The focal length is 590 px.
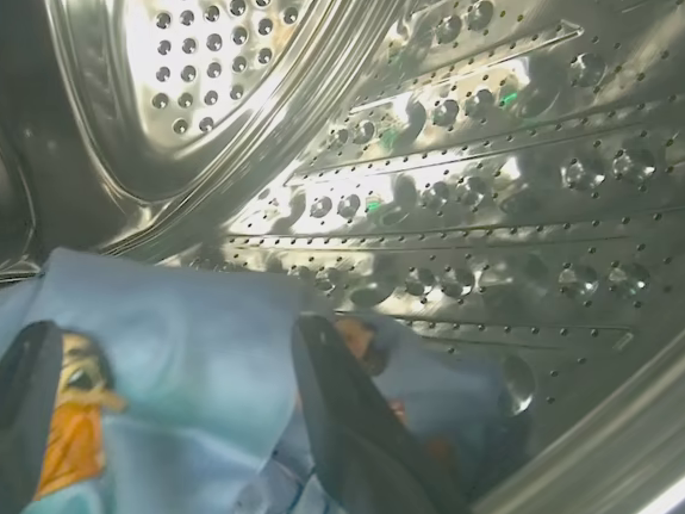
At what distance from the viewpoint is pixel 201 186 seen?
1.202 feet

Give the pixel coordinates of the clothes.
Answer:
(184, 373)

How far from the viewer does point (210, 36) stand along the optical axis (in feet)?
1.03

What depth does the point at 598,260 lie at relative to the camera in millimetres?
250

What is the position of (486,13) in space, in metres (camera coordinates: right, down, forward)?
(0.067, -0.117, 0.296)

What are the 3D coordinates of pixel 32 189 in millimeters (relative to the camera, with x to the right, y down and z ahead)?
(-179, -39, 310)

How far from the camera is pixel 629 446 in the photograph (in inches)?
5.27

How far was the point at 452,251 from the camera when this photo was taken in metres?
0.29

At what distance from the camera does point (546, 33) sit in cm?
27.6

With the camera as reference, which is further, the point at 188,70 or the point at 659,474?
the point at 188,70

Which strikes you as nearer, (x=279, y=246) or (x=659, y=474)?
(x=659, y=474)

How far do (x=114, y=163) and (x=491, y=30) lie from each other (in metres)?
0.21

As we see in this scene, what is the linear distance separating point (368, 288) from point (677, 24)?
159 millimetres

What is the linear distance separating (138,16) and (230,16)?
0.05 m

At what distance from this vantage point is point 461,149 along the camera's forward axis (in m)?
0.30

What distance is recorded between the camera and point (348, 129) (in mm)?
345

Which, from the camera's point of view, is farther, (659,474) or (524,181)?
(524,181)

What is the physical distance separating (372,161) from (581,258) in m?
0.12
